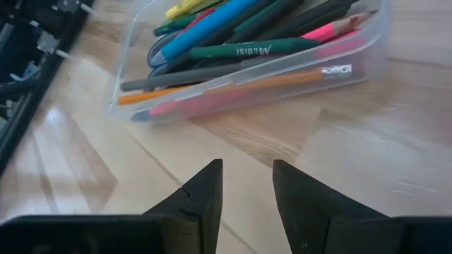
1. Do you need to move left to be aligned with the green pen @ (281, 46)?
No
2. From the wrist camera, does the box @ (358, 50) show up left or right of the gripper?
Right
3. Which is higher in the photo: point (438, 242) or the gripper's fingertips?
The gripper's fingertips
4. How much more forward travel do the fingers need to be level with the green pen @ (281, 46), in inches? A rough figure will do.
Roughly 2 inches
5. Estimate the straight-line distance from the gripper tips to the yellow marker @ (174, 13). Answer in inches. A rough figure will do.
Roughly 7 inches
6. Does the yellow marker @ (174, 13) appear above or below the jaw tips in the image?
Above
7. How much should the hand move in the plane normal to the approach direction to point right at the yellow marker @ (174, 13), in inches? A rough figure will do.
2 inches left, then 3 inches up
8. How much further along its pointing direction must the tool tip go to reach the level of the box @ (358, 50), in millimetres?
Roughly 33 millimetres
